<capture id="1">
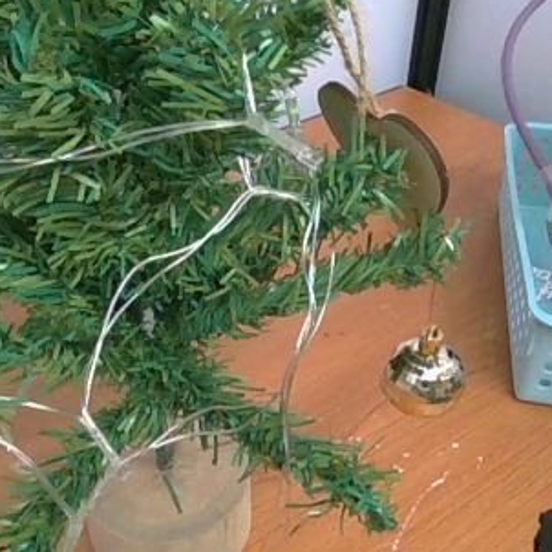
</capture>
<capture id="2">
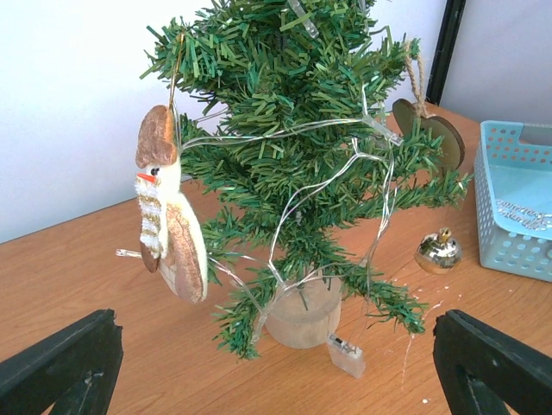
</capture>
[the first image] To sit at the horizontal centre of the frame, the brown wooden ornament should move left.
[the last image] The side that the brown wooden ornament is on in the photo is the right.
